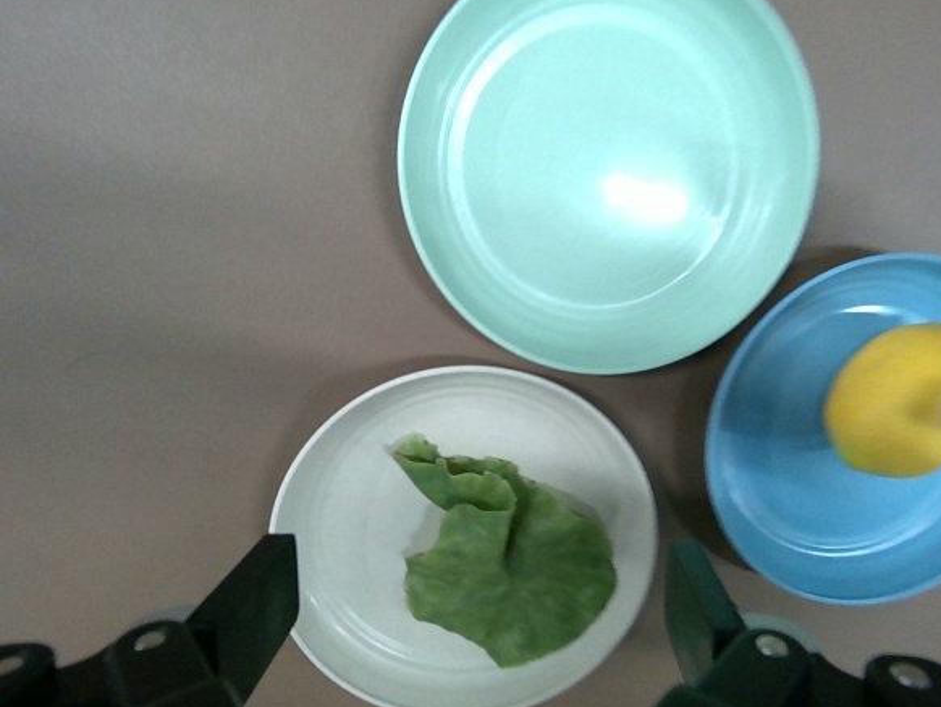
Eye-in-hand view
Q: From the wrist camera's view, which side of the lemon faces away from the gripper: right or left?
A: right
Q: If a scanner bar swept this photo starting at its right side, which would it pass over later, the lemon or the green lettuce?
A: the green lettuce
